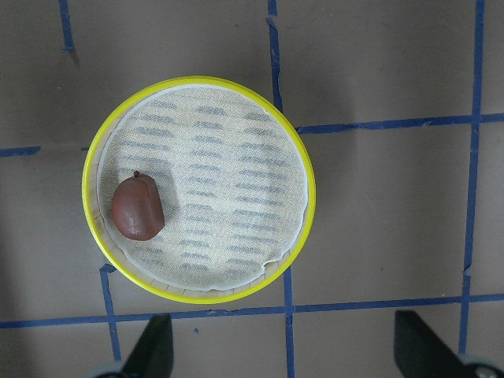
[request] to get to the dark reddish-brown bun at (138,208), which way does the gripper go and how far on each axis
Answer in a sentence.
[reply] The displacement from the fingertips to the dark reddish-brown bun at (138,208) in the end-effector frame is 122 millimetres to the left, 18 millimetres up and 191 millimetres forward.
